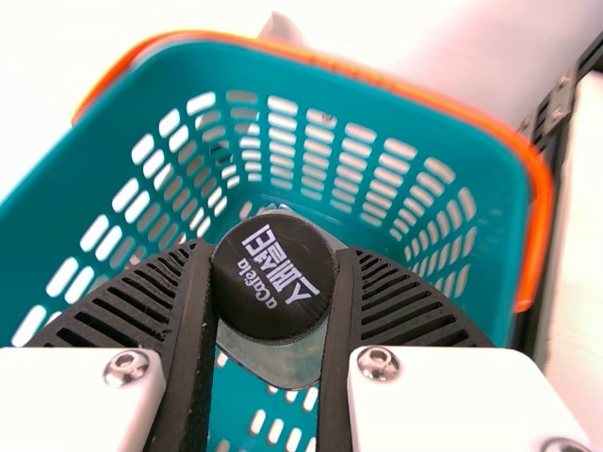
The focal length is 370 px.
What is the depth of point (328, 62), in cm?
26.1
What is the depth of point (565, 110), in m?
0.320
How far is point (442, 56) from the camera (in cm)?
54.1
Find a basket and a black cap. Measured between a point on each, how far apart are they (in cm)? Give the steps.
Basket: at (217, 127), depth ≈ 32.2 cm
Black cap: at (273, 263), depth ≈ 11.0 cm
Offset in the image plane ≈ 11.5 cm
Depth offset = 32.2 − 11.0 = 21.2 cm
Total distance = √(offset in the image plane² + depth offset²) = √(11.5² + 21.2²) = 24.1 cm
